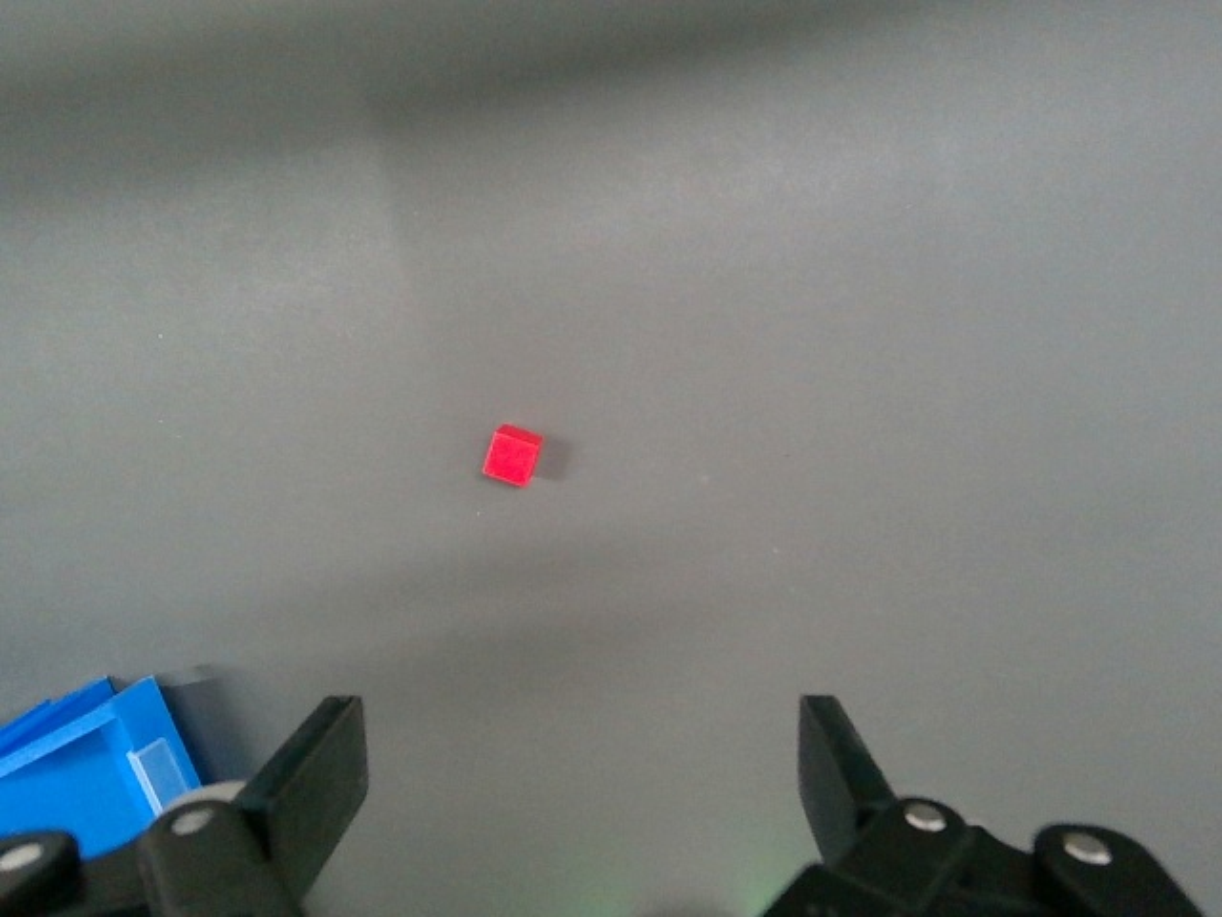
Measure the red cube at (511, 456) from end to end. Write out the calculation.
Physical size: about 4.3 cm
Edges: (504, 480), (521, 429)
Size in the image = sqrt((521 - 504)^2 + (480 - 429)^2) = 54 px
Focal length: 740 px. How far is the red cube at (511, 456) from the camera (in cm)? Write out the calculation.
Depth = focal length * physical size / size in the image = 740 * 4.3 / 54 = 58.9 cm
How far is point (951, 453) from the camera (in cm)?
59.8
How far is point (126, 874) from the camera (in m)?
0.102
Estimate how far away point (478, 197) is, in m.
0.565
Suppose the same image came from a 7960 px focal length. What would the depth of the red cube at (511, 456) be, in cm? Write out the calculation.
Depth = focal length * physical size / size in the image = 7960 * 4.3 / 54 = 633.9 cm
